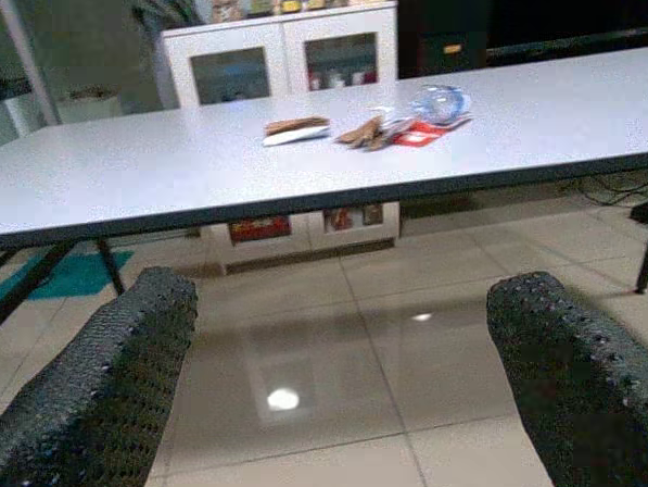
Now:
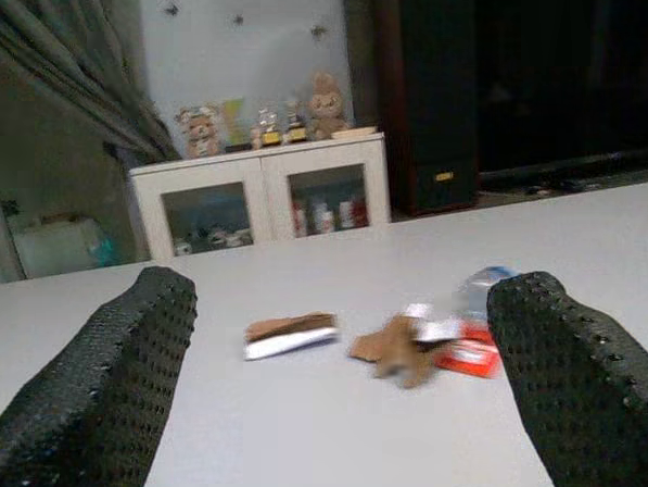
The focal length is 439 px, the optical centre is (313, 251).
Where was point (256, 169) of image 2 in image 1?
[276, 34]
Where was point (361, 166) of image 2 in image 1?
[374, 35]
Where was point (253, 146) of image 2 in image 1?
[273, 13]
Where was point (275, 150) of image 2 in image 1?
[294, 16]
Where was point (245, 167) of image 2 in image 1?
[266, 33]
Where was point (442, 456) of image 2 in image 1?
[381, 174]
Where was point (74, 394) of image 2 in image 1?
on the gripper
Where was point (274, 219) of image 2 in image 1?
[291, 84]
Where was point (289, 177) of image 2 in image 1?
[306, 44]
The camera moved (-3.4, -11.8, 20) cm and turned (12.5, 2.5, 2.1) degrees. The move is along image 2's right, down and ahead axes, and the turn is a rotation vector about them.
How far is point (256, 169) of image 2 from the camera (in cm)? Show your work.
In image 1: (276, 34)
Lens distortion: small
Corrected for the turn = (276, 34) rotated by (-12.5, -2.5, -2.1) degrees = (254, 144)
Shift in y = 144 - 169 = -25 px
Pixels from centre = 144 - 251 = -107 px
Depth = (focal length * move down - pixels from centre * move ahead) / shift = (439 * (-11.8) - (-107) * 20) / (-25) = (-5180.2 - (-2140)) / (-25) = -3040.2 / (-25) = 121.6 cm
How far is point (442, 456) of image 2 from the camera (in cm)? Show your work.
In image 1: (381, 174)
Lens distortion: small
Corrected for the turn = (381, 174) rotated by (-12.5, -2.5, -2.1) degrees = (360, 269)
Shift in y = 269 - 456 = -187 px
Pixels from centre = 269 - 251 = 18 px
Depth = (focal length * move down - pixels from centre * move ahead) / shift = (439 * (-11.8) - 18 * 20) / (-187) = (-5180.2 - 360) / (-187) = -5540.2 / (-187) = 29.6 cm
